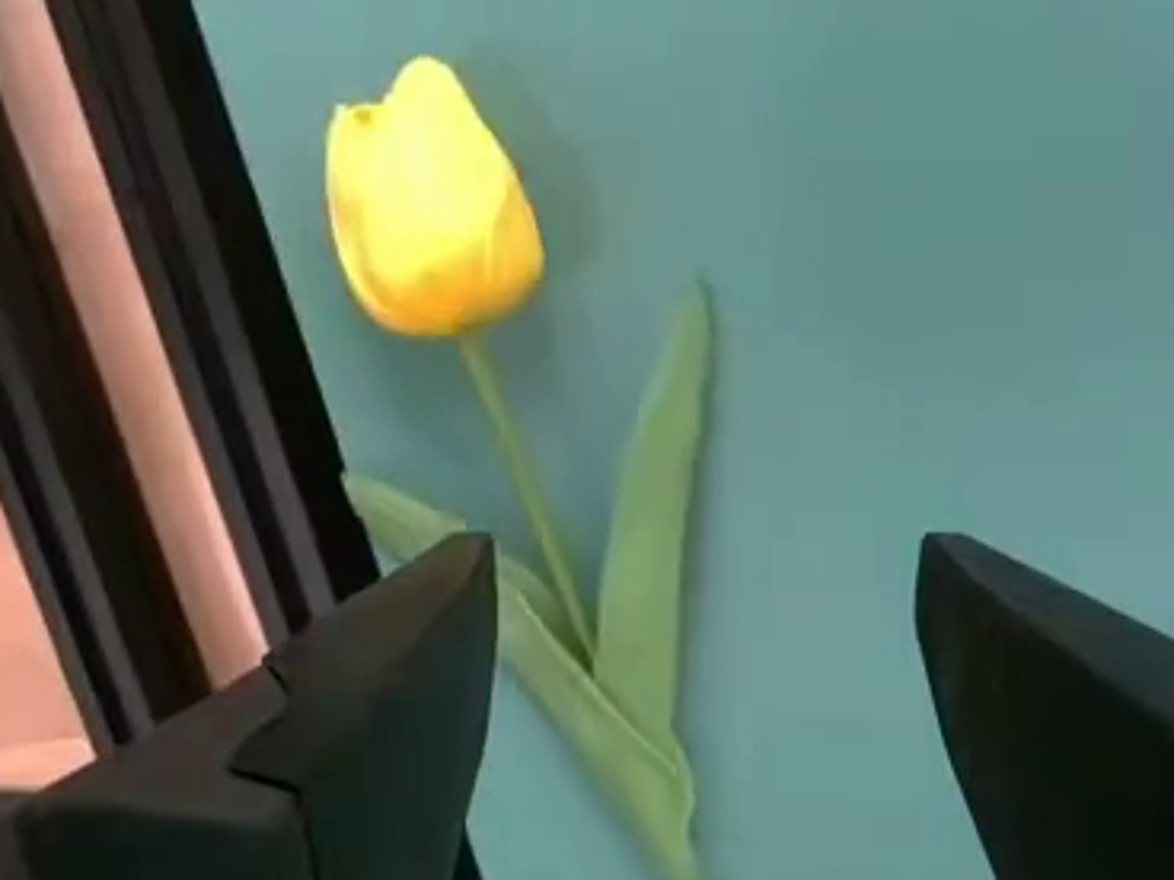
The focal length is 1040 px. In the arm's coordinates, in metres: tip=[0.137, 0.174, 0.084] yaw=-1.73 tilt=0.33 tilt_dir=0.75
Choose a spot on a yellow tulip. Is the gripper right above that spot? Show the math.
Yellow tulip: at (432, 202)
Spot straight below the gripper: (812, 430)
Error right in the picture ≈ -0.070 m
Error up in the picture ≈ 0.044 m
Picture right, in the arm's axes = (cos(yaw), sin(yaw)) = (cos(-1.73), sin(-1.73)) = (-0.159, -0.987)
Picture up, in the arm's axes = (-sin(yaw), cos(yaw)) = (0.987, -0.159)
Move = error right × picture right + error up × picture up = -0.070 × (-0.159, -0.987) + 0.044 × (0.987, -0.159) = (0.055, 0.062) m
New position = tip + move = (0.137, 0.174) + (0.055, 0.062) = (0.192, 0.236) m
Length of the move = √(0.055² + 0.062²) = 0.083 m
Lined up (within 0.02 m)? 0.083 ≥ 0.02, so no
